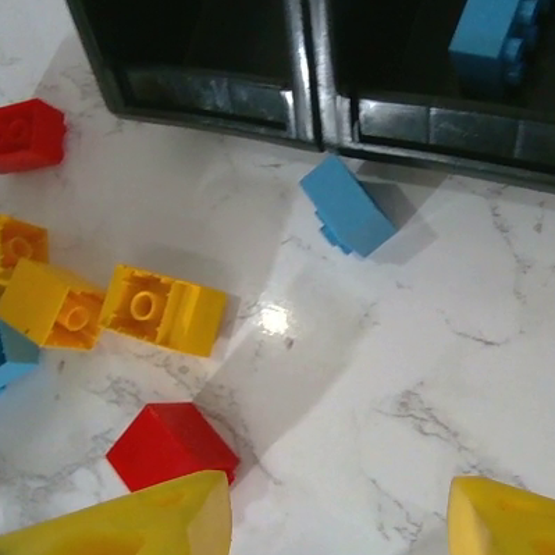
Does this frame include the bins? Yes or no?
yes
